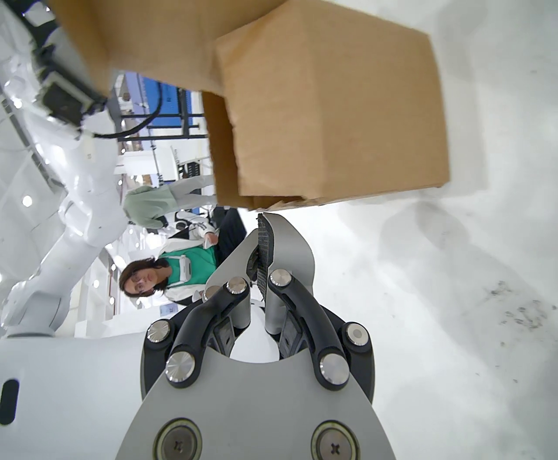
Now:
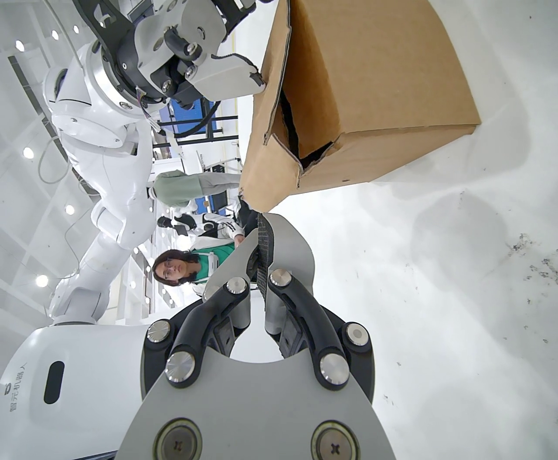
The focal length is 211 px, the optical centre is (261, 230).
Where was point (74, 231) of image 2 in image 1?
[33, 227]
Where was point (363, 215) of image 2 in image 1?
[344, 238]
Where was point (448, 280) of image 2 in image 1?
[425, 314]
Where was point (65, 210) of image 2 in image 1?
[21, 201]
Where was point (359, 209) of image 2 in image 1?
[340, 231]
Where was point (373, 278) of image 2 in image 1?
[351, 300]
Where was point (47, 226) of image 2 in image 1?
[2, 219]
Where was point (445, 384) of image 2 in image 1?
[417, 409]
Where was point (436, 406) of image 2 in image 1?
[407, 428]
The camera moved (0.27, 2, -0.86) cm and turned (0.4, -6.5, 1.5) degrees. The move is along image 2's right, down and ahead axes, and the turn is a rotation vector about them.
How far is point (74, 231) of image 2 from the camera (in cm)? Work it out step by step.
In image 1: (33, 227)
Lens distortion: small
Without the rotation = (33, 227) rotated by (-0.4, 6.5, -1.5) degrees = (79, 234)
Parallax in x = 79 - 74 = 5 px, too small to triangulate
Estimated depth ~ 391.7 cm
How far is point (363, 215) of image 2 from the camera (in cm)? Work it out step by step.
In image 1: (344, 238)
Lens distortion: small
Without the rotation = (344, 238) rotated by (-0.4, 6.5, -1.5) degrees = (373, 237)
Parallax in y = 237 - 215 = 22 px
Pixels from centre = 237 - 230 = 7 px
Depth = (focal length * move down - pixels from centre * move ahead) / parallax = (211 * 2 - 7 * (-0.86)) / 22 = (422 - (-6.02)) / 22 = 428.02 / 22 = 19.5 cm
